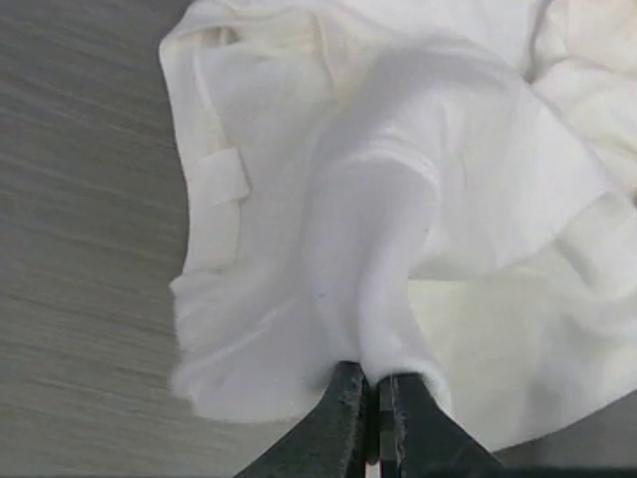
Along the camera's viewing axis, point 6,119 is 41.3 cm out.
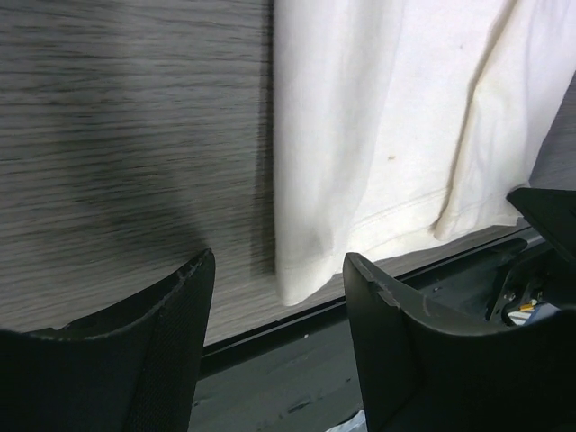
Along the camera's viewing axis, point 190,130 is 12.6 cm out.
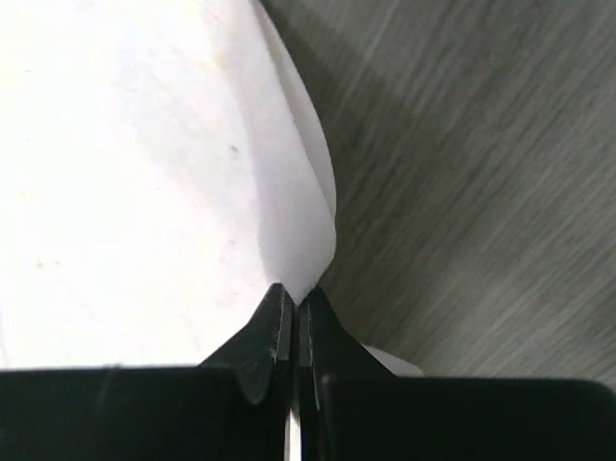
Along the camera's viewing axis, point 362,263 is 20.4 cm out.
